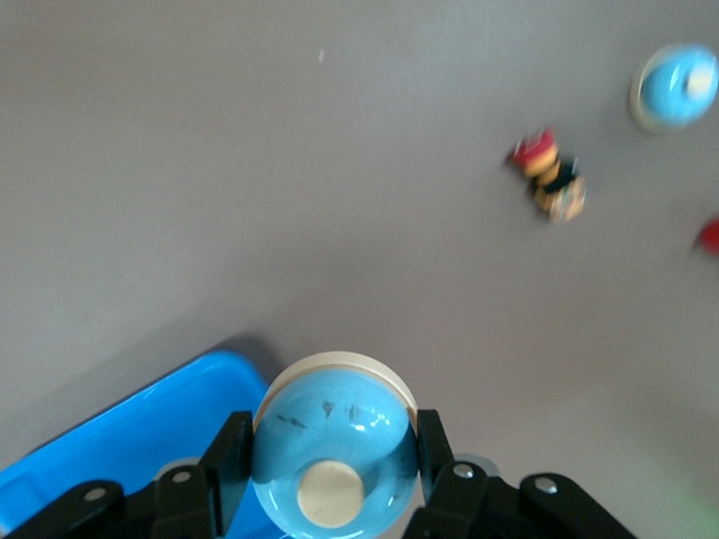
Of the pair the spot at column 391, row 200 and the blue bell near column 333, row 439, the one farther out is the spot at column 391, row 200.
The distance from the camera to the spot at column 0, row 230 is 418 mm.
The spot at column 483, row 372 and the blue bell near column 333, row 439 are 362 mm apart.
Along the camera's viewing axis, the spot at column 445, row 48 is 388 mm out.
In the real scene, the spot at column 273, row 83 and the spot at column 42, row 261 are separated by 288 mm, point to point.
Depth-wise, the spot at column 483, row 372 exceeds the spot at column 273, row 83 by 68 mm.
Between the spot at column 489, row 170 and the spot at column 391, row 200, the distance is 97 mm.
